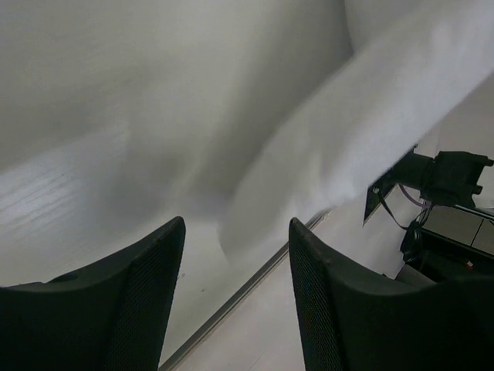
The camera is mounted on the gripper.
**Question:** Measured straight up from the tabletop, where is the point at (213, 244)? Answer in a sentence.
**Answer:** Its height is 0.000m.

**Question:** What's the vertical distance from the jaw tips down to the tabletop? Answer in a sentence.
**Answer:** The drop is 0.094m.

